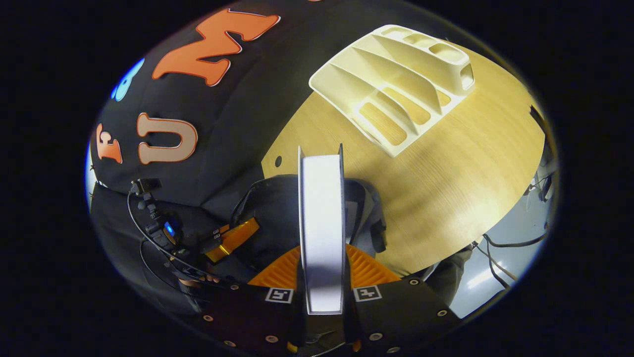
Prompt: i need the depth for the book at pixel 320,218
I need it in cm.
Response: 11.8

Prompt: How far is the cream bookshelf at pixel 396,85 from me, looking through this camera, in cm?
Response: 31.4

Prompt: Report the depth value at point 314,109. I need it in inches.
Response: 21.6

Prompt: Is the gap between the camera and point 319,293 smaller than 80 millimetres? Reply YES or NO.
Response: NO.

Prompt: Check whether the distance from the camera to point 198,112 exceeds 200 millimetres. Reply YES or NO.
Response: YES.

